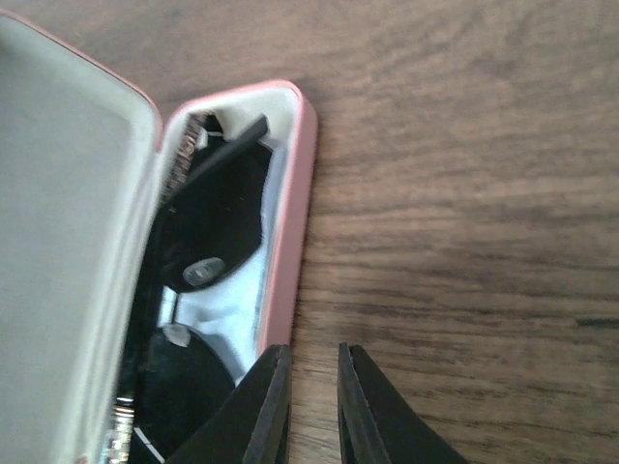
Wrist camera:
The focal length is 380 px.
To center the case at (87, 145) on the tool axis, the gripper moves 86 mm to the left and 41 mm up.
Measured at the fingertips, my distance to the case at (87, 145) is 118 mm.
